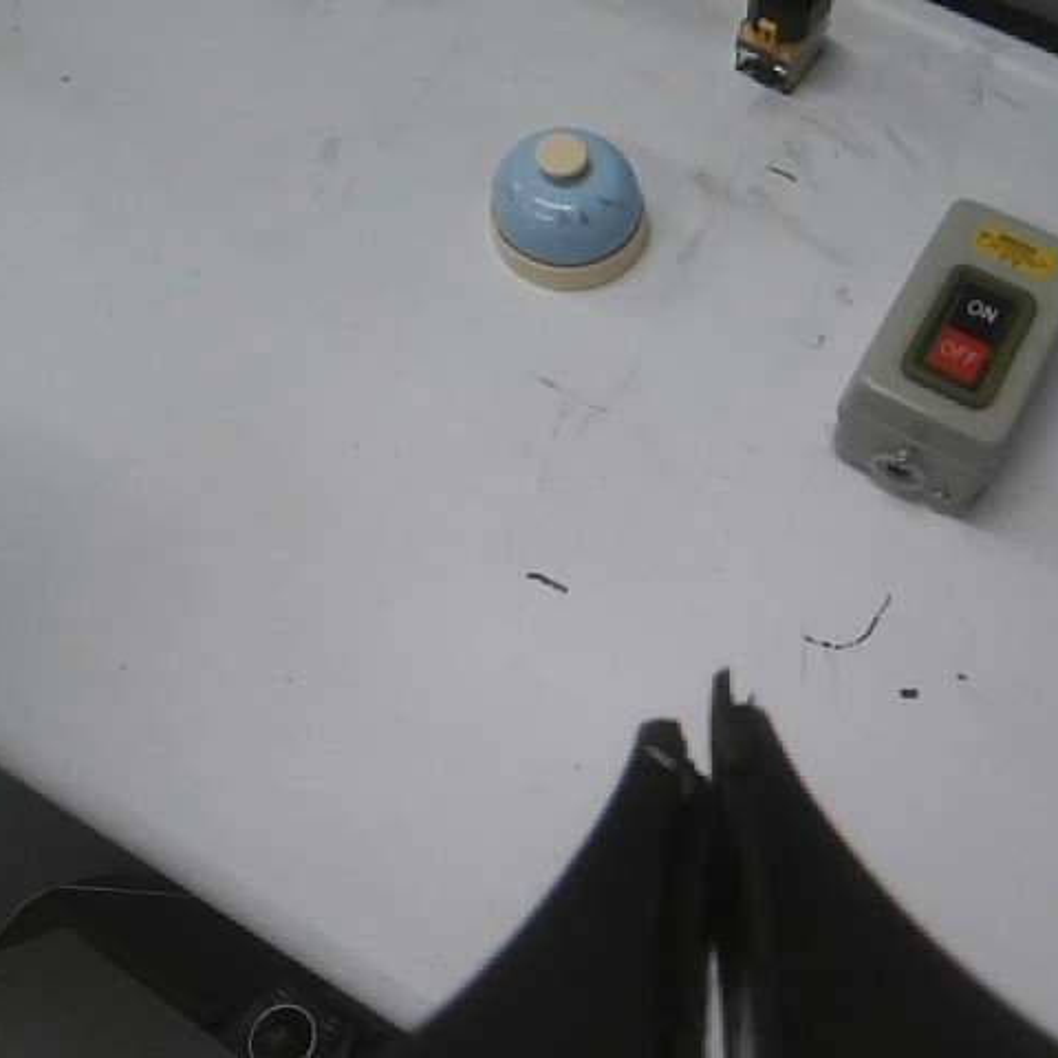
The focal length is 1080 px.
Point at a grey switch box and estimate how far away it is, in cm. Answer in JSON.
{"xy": [937, 395], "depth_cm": 36.2}
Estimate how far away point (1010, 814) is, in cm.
35.4
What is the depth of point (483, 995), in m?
0.068
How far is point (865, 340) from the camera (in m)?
0.432
